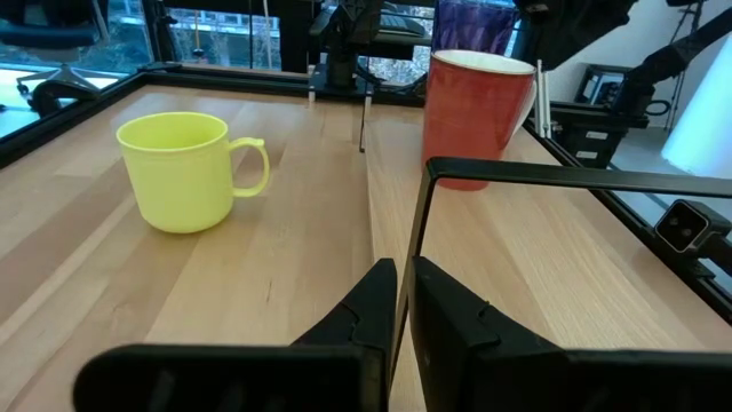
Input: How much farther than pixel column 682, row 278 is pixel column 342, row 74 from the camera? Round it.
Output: 34 centimetres
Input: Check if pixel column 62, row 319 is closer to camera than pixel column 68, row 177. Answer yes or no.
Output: yes
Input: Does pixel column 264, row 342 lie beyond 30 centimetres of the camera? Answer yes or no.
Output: no
